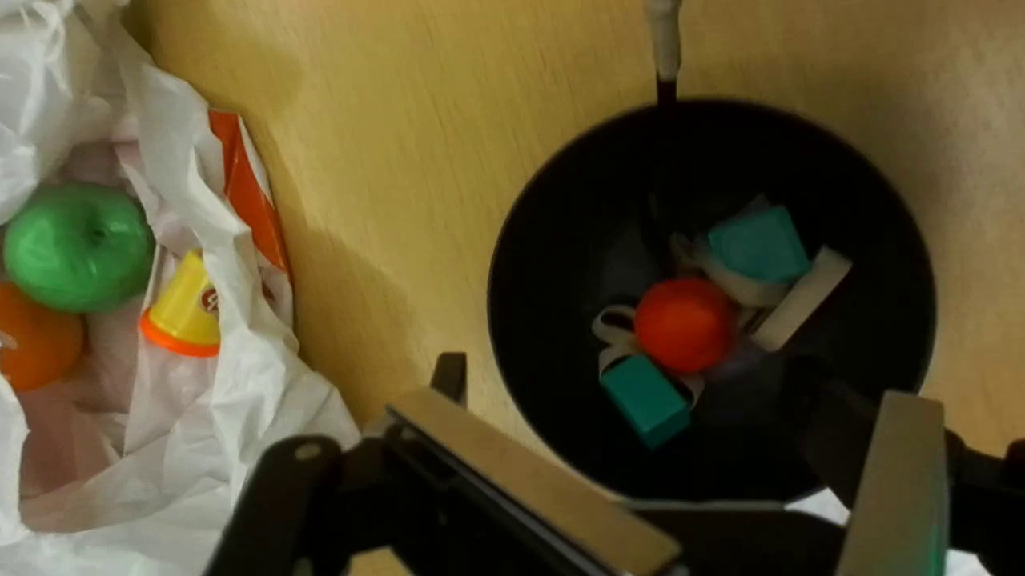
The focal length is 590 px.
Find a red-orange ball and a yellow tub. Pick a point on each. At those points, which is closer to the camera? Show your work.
Red-orange ball: at (685, 324), depth ≈ 26.8 cm
Yellow tub: at (187, 308), depth ≈ 34.8 cm
Compare the depths: 26.8 < 34.8
Closer to the camera: red-orange ball
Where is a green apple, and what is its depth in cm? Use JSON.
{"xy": [77, 248], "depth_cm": 34.2}
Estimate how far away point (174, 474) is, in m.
0.36
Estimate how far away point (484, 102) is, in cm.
32.1
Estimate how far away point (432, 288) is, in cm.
34.4
